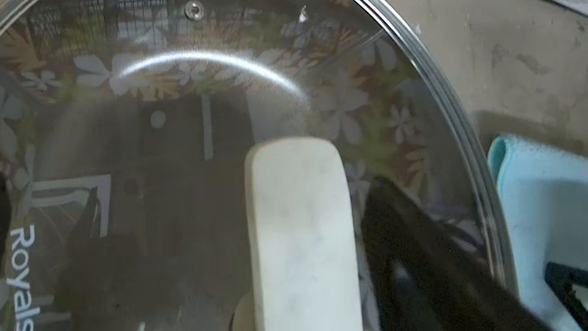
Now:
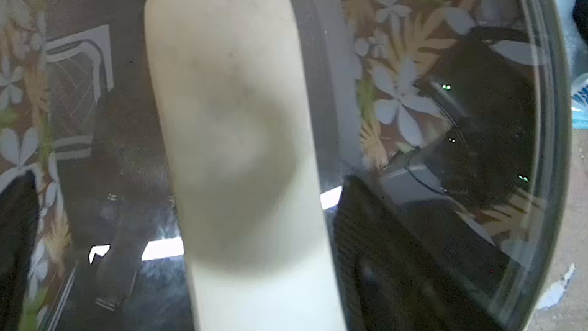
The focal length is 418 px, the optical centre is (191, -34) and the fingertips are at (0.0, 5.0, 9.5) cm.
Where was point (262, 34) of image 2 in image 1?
[329, 195]
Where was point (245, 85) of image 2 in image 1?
[317, 234]
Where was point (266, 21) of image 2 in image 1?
[331, 185]
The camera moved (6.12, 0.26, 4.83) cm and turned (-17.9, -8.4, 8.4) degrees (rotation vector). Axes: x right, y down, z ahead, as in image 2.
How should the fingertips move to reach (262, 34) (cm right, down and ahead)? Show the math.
Match in image 1: (329, 195)
Lens distortion: small
With the camera's turn undone = (329, 195) rotated by (17.9, 8.4, -8.4) degrees = (404, 30)
Parallax in x = 404 − 262 = 142 px
Pixels from centre = 404 − 191 = 213 px
Depth = (focal length × move right − pixels from centre × move ahead) / parallax = (418 × 6.12 − 213 × 4.83) / 142 = (2558.16 − 1028.79) / 142 = 1529.37 / 142 = 10.8 cm
Right of the camera = (x − centre x) × depth / focal length = (262 − 191) × 10.8 / 418 = 1.8 cm
Down from the camera = (y − centre y) × depth / focal length = (34 − (-34)) × 10.8 / 418 = 1.8 cm
Offset = (right, down, depth) − fingertips = (1.8, 1.8, 10.8) − (0.0, 5.0, 9.5) = (1.8, -3.2, 1.3) cm
Between the fingers? no
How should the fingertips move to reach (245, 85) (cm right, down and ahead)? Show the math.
Match in image 1: (317, 234)
Lens distortion: small
With the camera's turn undone = (317, 234) rotated by (17.9, 8.4, -8.4) degrees = (393, 63)
Parallax in x = 393 − 245 = 148 px
Pixels from centre = 393 − 191 = 202 px
Depth = (focal length × move right − pixels from centre × move ahead) / parallax = (418 × 6.12 − 202 × 4.83) / 148 = (2558.16 − 975.66) / 148 = 1582.5 / 148 = 10.7 cm
Right of the camera = (x − centre x) × depth / focal length = (245 − 191) × 10.7 / 418 = 1.4 cm
Down from the camera = (y − centre y) × depth / focal length = (85 − (-34)) × 10.7 / 418 = 3.0 cm
Offset = (right, down, depth) − fingertips = (1.4, 3.0, 10.7) − (0.0, 5.0, 9.5) = (1.4, -2.0, 1.2) cm
Between the fingers? no
